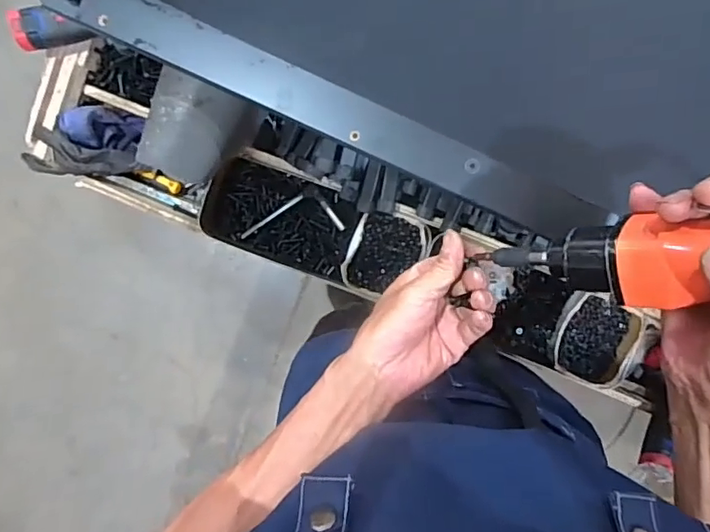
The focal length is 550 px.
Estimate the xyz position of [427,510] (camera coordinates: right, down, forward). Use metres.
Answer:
(0.041, 0.137, 0.312)

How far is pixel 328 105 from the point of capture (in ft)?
1.645

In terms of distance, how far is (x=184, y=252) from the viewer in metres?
1.477

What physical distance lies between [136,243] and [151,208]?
2.348 feet

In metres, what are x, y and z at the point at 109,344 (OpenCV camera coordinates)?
(-0.659, 0.209, 1.529)

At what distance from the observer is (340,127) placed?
1.649 ft

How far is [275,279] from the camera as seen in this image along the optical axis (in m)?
1.461

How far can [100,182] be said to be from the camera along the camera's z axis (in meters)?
0.864

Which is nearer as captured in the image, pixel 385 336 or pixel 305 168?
pixel 385 336

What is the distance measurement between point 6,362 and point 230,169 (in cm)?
112.4

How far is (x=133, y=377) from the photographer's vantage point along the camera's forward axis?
151.7 cm

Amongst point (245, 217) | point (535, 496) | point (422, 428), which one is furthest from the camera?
point (245, 217)

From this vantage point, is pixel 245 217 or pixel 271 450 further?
pixel 245 217

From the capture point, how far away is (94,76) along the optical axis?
2.831ft

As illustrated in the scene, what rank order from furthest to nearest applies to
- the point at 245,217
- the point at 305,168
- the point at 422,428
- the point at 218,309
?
the point at 218,309, the point at 245,217, the point at 305,168, the point at 422,428

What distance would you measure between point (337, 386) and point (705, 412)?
0.813 ft

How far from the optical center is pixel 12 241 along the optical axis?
154.2cm

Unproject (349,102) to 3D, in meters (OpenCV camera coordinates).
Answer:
(-0.005, -0.149, 0.500)

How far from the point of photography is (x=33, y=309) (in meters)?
1.552

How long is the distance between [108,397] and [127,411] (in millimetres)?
65

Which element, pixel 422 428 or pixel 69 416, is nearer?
pixel 422 428

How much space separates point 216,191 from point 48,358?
3.410ft

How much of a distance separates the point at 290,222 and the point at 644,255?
1.882ft
